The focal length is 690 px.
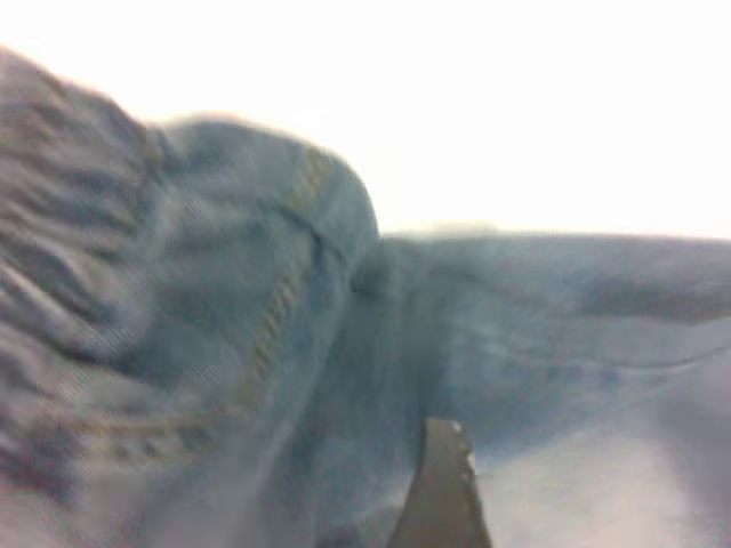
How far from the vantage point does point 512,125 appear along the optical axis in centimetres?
35.0

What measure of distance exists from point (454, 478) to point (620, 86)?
0.281 m

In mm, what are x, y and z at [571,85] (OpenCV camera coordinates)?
(103, -95, 340)

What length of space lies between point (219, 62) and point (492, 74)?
19.4 centimetres

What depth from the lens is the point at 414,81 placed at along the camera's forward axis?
382mm

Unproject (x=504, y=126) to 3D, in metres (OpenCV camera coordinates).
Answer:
(0.073, -0.078, 0.352)

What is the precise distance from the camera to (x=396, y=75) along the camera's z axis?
0.388 meters

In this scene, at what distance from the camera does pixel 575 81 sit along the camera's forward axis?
1.113 feet

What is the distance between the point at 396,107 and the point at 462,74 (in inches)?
1.55

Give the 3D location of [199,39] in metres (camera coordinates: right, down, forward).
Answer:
(-0.108, -0.163, 0.474)

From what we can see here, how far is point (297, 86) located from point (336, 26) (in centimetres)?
4.1

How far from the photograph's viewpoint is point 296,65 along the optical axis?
0.425 meters

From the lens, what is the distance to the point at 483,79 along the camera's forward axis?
14.24 inches

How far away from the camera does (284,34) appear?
433mm

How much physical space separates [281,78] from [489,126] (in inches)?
5.68

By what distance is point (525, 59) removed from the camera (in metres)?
0.352

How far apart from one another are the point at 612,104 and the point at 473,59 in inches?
3.05

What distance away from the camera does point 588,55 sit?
0.339m
